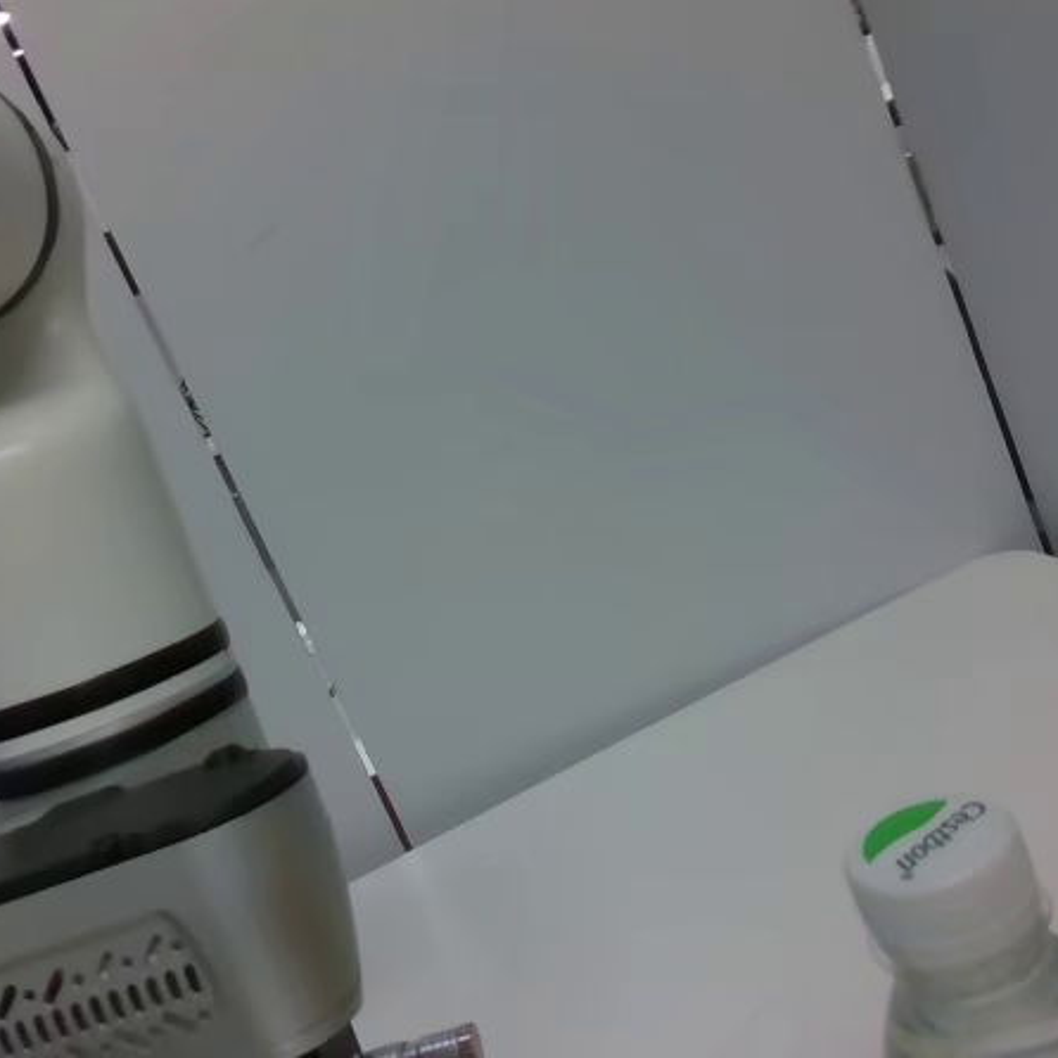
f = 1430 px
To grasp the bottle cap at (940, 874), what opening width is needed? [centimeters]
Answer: 3.0cm.
